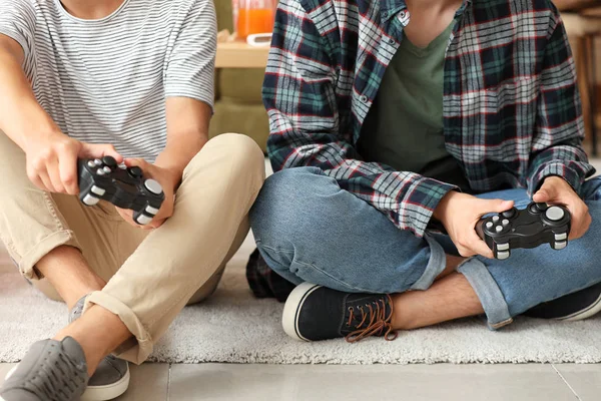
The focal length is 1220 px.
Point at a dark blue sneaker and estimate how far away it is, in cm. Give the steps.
Location: (337, 315)
Edge pixels: (283, 312), (391, 318)
Span in pixels = sqrt((391 - 283)^2 + (318 - 312)^2) = 108 px
Actual span: about 20.4 cm
Distance from the camera = focal length * actual span / span in pixels = 1220 * 20.4 / 108 = 230.4 cm
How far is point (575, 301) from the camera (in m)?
2.399
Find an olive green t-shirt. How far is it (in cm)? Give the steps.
Location: (412, 114)
Edge pixels: (412, 44), (412, 170)
Span in pixels = 170 - 44 = 126 px
Actual span: about 25.2 cm
Distance from the camera = focal length * actual span / span in pixels = 1220 * 25.2 / 126 = 244.0 cm
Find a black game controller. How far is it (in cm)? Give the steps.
Location: (526, 229)
Edge pixels: (479, 235), (570, 221)
Span in pixels = sqrt((570 - 479)^2 + (235 - 221)^2) = 92 px
Actual span: about 16.1 cm
Distance from the camera = focal length * actual span / span in pixels = 1220 * 16.1 / 92 = 213.5 cm
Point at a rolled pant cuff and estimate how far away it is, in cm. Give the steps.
Location: (129, 324)
Edge pixels: (98, 291), (147, 358)
Span in pixels = sqrt((147 - 98)^2 + (358 - 291)^2) = 83 px
Actual span: about 14.0 cm
Distance from the camera = focal length * actual span / span in pixels = 1220 * 14.0 / 83 = 205.8 cm
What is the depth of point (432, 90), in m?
2.426
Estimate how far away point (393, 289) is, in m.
2.357
